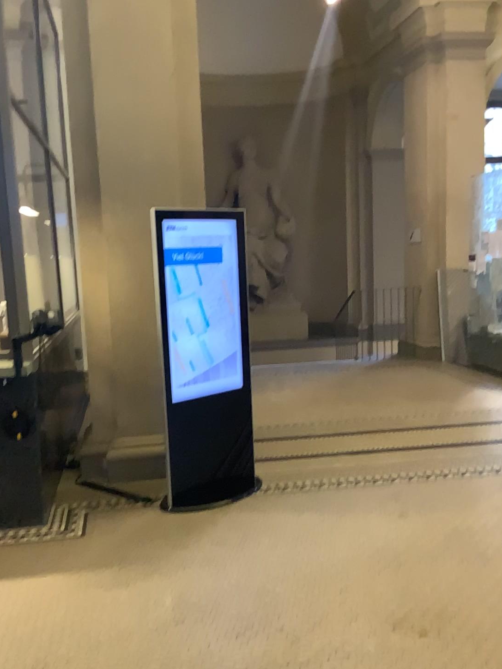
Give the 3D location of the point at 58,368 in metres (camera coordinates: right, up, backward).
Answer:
(-1.13, -0.20, -4.31)

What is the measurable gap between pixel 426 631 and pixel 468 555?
80cm

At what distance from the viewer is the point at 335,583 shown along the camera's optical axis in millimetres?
3360

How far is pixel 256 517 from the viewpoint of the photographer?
167 inches

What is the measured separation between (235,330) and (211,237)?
649mm

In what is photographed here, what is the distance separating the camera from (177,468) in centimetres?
441

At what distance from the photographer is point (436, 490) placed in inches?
181

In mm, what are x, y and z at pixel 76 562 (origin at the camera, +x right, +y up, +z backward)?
(-893, -1167, -3716)

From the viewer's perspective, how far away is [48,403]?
14.2 feet

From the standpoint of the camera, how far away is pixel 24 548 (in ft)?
12.8

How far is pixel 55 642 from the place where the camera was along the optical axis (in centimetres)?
293

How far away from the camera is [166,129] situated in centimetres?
501

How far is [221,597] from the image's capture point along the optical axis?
3262 millimetres

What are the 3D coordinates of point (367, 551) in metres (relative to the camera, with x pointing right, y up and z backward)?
(0.59, -1.10, -3.69)
